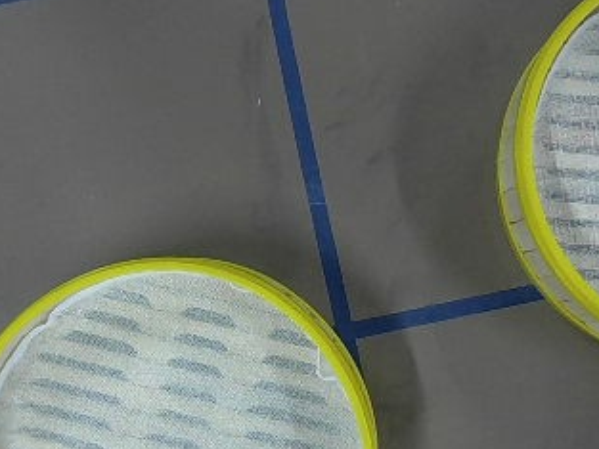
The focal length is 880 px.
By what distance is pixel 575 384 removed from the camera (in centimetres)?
50.4

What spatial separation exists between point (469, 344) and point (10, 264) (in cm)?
27.2

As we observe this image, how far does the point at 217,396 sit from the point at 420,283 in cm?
13.3

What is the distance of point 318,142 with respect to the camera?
522 millimetres

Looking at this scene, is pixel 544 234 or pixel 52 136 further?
pixel 52 136

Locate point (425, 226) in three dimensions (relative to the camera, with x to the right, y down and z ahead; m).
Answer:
(0.074, 0.001, 0.515)

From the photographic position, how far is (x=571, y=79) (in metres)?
0.492

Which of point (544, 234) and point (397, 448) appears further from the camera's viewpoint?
point (397, 448)

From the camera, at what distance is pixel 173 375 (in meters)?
0.476

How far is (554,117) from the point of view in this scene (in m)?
0.491

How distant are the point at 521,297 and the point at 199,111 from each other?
21.8 centimetres

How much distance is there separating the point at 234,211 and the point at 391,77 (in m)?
0.122

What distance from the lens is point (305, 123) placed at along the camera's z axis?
52.3cm

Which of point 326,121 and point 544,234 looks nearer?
point 544,234

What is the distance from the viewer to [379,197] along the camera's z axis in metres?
0.518

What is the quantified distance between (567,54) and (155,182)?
0.247m

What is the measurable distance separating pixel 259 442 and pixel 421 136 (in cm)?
19.9

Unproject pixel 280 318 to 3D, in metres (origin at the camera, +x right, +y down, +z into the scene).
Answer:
(-0.010, 0.050, 0.473)

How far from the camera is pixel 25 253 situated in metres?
0.524

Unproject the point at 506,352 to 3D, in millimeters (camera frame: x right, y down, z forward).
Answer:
(120, 74, 507)

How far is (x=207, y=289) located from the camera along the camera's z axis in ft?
1.556
